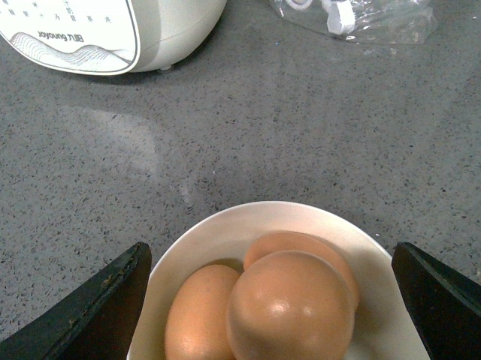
The bowl at pixel (385, 335), compared to the white appliance at pixel (83, 37), appears on the right side in the image.
Looking at the image, the bowl at pixel (385, 335) is positioned relative to the white appliance at pixel (83, 37) in this vertical direction: down.
Camera depth of the white appliance at pixel (83, 37) relative to the bowl at pixel (385, 335): farther.
